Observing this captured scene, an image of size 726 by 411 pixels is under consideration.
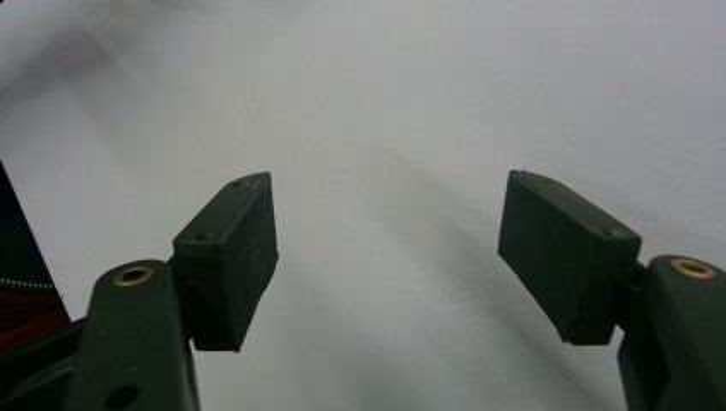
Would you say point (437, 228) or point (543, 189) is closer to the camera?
point (543, 189)

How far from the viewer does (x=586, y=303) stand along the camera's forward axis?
7.2 cm

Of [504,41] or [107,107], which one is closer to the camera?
[504,41]

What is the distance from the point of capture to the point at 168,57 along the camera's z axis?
0.259m

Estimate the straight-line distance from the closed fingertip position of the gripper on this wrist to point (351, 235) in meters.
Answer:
0.046

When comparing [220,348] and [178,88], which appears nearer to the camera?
[220,348]

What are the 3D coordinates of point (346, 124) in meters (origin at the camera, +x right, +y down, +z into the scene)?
(-0.008, -0.039, 0.180)

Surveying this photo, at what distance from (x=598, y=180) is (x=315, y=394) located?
12.6 cm

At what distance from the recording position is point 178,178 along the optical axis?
0.206 meters

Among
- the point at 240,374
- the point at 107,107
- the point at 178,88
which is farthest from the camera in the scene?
the point at 107,107

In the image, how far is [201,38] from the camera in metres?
0.254

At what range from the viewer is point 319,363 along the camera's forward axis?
0.139 metres

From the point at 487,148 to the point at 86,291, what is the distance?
0.701ft

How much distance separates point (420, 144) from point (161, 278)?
0.387 ft

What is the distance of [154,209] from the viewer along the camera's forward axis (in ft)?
0.666

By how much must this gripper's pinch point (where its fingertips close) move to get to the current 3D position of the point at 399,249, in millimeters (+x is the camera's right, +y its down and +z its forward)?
(6, 11, 34)

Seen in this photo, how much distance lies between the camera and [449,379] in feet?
0.399

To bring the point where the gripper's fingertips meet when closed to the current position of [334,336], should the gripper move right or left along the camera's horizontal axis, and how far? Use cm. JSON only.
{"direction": "left", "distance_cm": 1.9}

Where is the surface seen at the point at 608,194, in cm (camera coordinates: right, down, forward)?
(8.4, -0.4, 12.7)

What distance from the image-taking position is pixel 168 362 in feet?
0.171

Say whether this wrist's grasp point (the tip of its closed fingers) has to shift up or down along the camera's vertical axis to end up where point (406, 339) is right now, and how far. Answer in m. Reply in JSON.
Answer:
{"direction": "down", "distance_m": 0.041}

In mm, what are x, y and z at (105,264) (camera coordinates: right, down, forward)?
(-139, 32, 199)

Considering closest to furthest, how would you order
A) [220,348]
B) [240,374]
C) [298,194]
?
[220,348] → [240,374] → [298,194]

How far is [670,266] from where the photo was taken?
6.7 cm

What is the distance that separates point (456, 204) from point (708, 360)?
98 millimetres

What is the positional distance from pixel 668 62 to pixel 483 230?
0.093 m

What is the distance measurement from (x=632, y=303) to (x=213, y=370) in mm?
150
